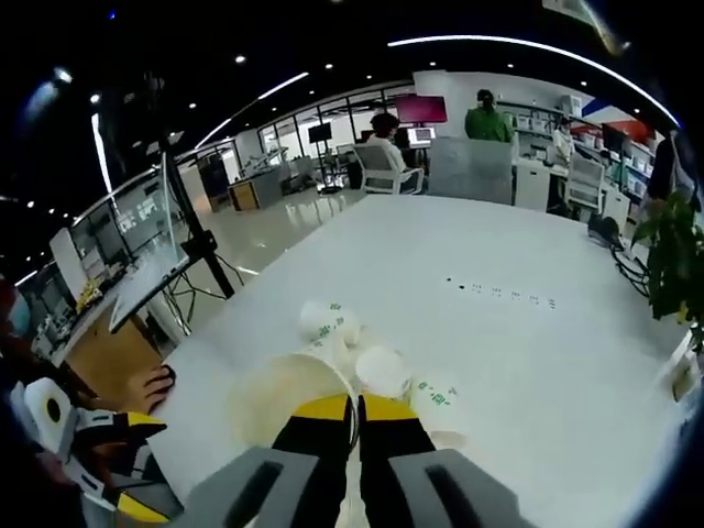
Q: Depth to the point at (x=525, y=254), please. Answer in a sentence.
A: Relative to the camera, the point at (x=525, y=254) sits at a depth of 472 mm.
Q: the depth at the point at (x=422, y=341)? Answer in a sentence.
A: The image puts the point at (x=422, y=341) at a depth of 342 mm.
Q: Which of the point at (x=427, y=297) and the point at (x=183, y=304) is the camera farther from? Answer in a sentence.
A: Seen from the camera, of the point at (x=427, y=297) and the point at (x=183, y=304) the further one is the point at (x=183, y=304).
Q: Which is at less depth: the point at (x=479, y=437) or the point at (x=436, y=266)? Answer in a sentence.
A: Out of the point at (x=479, y=437) and the point at (x=436, y=266), closest to the camera is the point at (x=479, y=437).
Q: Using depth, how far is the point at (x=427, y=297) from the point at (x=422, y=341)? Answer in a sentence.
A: distance from the point at (x=427, y=297) to the point at (x=422, y=341) is roughly 106 mm
